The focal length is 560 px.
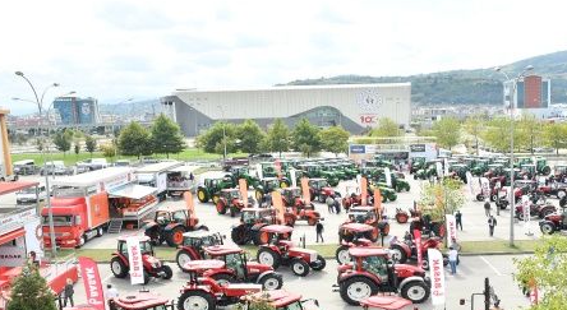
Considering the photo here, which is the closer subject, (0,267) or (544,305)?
(544,305)

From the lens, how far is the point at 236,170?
142 feet

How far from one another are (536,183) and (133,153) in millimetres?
43331

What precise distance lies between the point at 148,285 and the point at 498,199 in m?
20.1

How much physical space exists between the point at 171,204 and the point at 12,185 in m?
14.6

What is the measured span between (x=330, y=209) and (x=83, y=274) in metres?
19.2

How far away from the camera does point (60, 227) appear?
24.9m

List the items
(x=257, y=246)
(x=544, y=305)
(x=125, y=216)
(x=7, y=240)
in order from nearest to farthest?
1. (x=544, y=305)
2. (x=7, y=240)
3. (x=257, y=246)
4. (x=125, y=216)

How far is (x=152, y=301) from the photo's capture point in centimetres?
1253

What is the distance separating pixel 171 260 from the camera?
21.8 meters

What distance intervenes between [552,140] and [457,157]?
22379mm

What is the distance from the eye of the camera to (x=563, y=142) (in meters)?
66.7

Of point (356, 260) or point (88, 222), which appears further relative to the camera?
point (88, 222)

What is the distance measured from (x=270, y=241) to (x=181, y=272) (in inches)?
169

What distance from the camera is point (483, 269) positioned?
19.2 metres

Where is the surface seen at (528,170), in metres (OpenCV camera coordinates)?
(18.44, 1.14, 40.56)

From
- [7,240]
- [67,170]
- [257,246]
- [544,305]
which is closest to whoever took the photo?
[544,305]

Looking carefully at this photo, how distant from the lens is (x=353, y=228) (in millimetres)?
20864

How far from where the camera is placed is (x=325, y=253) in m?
22.2

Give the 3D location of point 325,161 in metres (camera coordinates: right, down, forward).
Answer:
(4.06, 0.63, 53.89)

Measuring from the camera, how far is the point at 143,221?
29.8 meters

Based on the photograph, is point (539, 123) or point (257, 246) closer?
point (257, 246)

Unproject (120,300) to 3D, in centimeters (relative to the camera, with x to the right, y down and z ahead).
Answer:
(-362, 326, 1266)
